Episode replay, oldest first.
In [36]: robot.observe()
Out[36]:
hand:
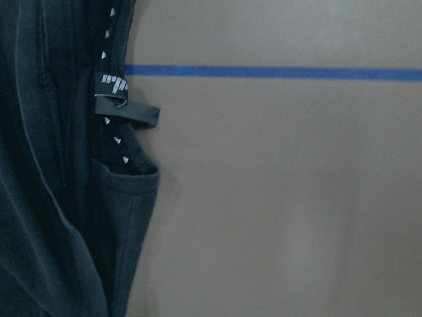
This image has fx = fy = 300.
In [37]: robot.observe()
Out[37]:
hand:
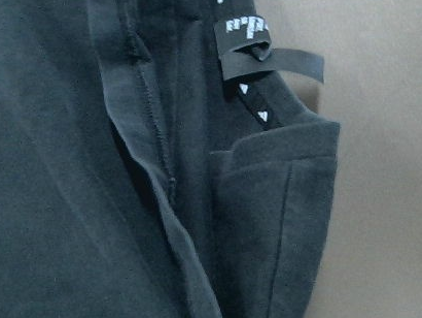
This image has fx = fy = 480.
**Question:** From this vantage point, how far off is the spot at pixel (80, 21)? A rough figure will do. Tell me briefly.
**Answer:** Estimated at 26 centimetres.

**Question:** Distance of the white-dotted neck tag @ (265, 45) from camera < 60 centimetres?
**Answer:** Yes

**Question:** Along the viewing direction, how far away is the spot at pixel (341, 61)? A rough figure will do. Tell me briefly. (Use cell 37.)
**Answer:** Roughly 26 centimetres.

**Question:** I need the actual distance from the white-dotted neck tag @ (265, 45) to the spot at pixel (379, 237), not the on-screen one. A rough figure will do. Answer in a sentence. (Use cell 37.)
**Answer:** That's roughly 12 centimetres.

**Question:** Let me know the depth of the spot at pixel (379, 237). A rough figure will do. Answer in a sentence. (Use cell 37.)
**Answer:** I'd estimate 25 centimetres.

